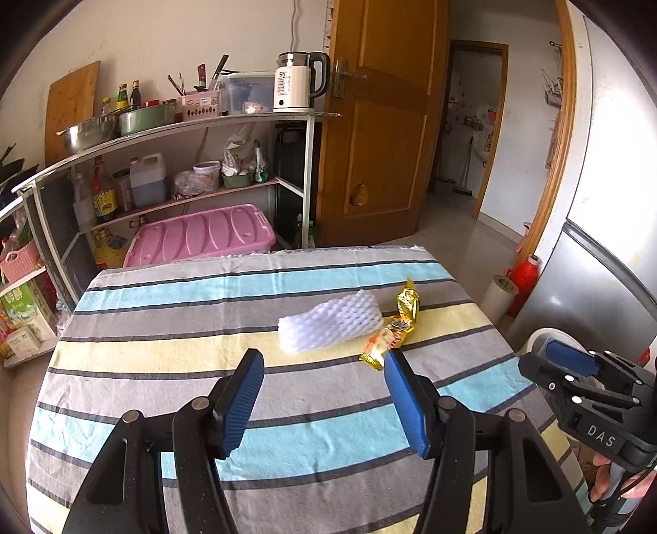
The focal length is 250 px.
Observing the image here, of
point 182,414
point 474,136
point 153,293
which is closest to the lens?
point 182,414

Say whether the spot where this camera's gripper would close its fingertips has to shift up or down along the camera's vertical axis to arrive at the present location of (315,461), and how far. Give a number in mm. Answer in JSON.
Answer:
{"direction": "down", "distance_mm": 95}

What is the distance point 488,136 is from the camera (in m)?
2.458

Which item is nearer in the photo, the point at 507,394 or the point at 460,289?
the point at 507,394

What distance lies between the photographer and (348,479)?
14.6 centimetres

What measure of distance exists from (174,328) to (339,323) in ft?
0.592

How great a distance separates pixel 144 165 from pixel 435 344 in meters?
1.109

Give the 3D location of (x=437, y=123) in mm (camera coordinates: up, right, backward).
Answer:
(965, 659, -1149)

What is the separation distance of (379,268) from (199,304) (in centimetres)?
24.8

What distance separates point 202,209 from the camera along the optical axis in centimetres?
102.3

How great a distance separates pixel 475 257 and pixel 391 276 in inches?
60.17

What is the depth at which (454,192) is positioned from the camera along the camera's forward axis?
288.4 centimetres

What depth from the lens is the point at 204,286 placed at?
30.0cm

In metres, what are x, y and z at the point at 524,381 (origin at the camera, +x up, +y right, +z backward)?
(-0.109, 0.231, -0.210)

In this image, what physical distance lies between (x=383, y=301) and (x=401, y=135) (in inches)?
46.18

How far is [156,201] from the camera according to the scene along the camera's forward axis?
0.841 metres

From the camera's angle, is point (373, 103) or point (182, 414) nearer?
point (182, 414)

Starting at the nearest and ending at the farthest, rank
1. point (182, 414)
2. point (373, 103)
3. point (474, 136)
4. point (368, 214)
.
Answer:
point (182, 414)
point (373, 103)
point (368, 214)
point (474, 136)

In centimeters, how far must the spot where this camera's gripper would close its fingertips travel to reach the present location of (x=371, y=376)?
11.1

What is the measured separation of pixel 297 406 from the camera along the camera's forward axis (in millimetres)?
192

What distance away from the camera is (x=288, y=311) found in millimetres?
280

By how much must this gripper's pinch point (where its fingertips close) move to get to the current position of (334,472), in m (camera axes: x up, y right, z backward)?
(-0.101, 0.007, -0.019)

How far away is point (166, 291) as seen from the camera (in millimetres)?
287

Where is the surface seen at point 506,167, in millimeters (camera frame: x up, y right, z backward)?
(1110, 1676, -1701)

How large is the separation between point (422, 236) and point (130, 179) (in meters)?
1.722

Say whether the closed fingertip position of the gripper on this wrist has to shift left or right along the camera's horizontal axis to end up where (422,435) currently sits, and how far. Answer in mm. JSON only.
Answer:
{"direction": "right", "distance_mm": 31}
